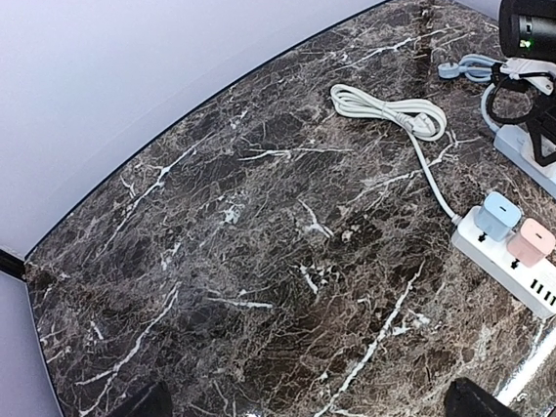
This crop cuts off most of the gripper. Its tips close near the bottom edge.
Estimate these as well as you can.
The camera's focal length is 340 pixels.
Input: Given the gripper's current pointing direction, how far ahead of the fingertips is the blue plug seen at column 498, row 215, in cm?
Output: approx. 22.4 cm
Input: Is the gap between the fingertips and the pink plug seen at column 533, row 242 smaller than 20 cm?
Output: no
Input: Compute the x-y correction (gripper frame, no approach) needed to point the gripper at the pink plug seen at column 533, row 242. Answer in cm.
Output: 22.8 cm to the right, 4.4 cm down
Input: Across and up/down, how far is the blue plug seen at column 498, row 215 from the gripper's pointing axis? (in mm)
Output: 197 mm to the right, 27 mm down
